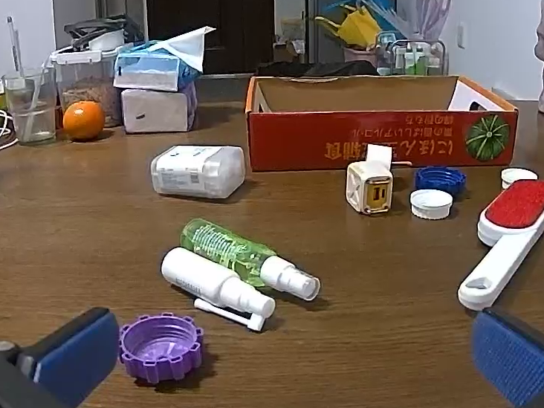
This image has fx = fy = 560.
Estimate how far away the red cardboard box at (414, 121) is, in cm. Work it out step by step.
Physical size: about 32.4 cm
Endpoints: (248, 124), (517, 120)
Size in the image = sqrt((517 - 248)^2 + (124 - 120)^2) = 269 px
Depth = focal length * physical size / size in the image = 560 * 32.4 / 269 = 67.4 cm
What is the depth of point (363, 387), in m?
0.312
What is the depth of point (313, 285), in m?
0.389
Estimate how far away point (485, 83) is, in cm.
195.1
